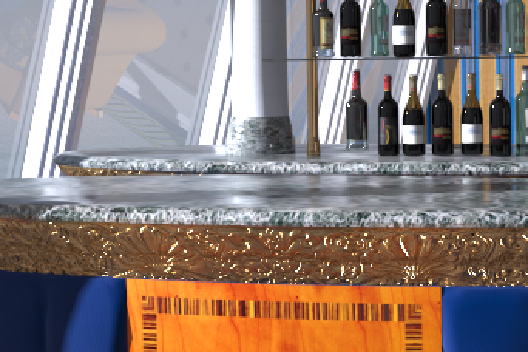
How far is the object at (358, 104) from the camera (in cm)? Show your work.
Opposite edges: (356, 68), (356, 150)
True span ≈ 24.7 cm
Apparent span = 150 − 68 = 82 px
Focal length ≈ 1370 px
Distance = focal length × true span ÷ apparent span = 1370 × 24.7 ÷ 82 = 412.7 cm
